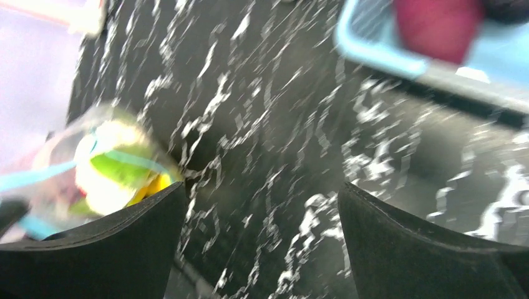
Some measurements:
Would you say the light-blue basket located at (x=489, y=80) is left or right of the gripper? Answer: Right.
Forward distance along the tool axis, fingertips to the light-blue basket? Answer: Around 0.049m.
